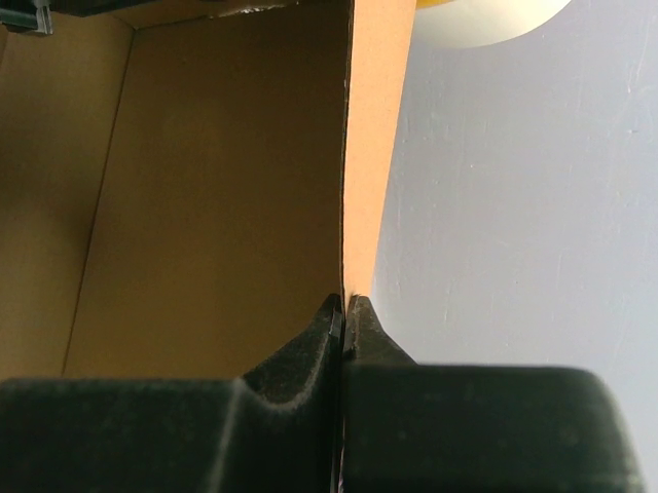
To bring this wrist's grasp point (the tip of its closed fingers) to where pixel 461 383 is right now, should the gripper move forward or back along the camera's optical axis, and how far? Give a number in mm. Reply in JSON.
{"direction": "back", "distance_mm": 116}

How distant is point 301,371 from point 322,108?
0.133 meters

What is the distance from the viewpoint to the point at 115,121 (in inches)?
8.85

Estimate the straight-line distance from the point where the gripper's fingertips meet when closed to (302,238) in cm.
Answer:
4.3

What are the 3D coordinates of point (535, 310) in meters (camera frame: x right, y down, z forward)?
(0.253, 0.079, 0.524)

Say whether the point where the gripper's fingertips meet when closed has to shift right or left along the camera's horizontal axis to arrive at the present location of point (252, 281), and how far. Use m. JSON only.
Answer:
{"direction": "left", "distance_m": 0.037}

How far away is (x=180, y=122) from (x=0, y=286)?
4.40 inches

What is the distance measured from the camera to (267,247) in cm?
18.9

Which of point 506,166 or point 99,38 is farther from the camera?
point 506,166

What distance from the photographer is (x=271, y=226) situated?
189 mm

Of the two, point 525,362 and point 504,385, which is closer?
point 504,385

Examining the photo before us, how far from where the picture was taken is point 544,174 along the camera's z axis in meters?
0.477

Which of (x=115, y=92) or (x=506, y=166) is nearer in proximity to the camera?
(x=115, y=92)

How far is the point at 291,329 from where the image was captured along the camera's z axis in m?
0.184

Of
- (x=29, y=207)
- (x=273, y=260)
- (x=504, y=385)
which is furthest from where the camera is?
(x=29, y=207)

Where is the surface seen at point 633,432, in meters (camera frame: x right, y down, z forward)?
(0.369, 0.226, 0.502)

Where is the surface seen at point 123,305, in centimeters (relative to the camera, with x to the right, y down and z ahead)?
(-9.6, 2.8, 21.7)

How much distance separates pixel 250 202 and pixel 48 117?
3.80 inches

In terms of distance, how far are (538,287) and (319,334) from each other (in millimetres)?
483

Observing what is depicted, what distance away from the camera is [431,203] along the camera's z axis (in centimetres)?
55.1

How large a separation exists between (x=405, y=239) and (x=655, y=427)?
375 mm

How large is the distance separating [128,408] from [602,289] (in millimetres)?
554

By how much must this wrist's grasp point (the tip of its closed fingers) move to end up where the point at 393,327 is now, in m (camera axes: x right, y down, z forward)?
(0.087, 0.096, 0.480)

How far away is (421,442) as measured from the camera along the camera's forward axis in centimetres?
3.0

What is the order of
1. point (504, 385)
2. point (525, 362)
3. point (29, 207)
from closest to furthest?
1. point (504, 385)
2. point (29, 207)
3. point (525, 362)

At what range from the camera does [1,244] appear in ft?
0.700

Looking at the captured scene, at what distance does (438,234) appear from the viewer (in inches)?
21.97
